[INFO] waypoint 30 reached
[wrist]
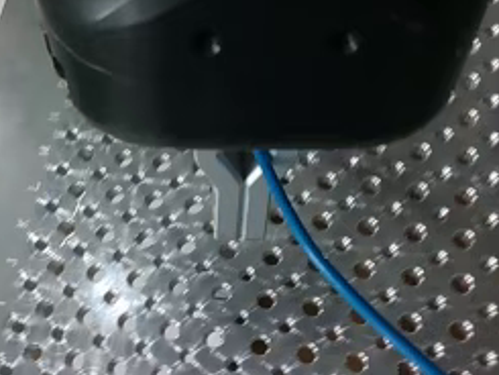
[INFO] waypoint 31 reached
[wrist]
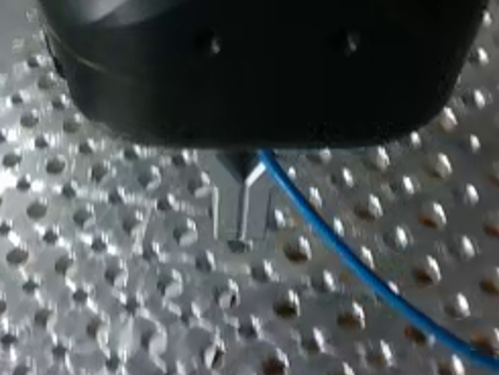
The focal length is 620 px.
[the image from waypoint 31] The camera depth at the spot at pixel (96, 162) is 237 mm.
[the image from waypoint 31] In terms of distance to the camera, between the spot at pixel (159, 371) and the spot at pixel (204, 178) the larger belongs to the spot at pixel (204, 178).
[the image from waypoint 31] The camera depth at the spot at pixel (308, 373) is 192 mm.
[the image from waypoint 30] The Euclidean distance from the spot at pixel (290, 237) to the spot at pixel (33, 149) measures 138 mm.
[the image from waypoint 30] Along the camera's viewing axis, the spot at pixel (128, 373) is 267 mm out.
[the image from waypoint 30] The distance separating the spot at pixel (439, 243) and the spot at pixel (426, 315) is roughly 32 mm.
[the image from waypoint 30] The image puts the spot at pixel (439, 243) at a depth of 278 mm.
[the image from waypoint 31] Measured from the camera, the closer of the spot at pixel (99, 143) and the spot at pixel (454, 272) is the spot at pixel (454, 272).
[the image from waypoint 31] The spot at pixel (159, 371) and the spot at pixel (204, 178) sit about 71 mm from each other.
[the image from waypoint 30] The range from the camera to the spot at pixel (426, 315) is 267 mm.
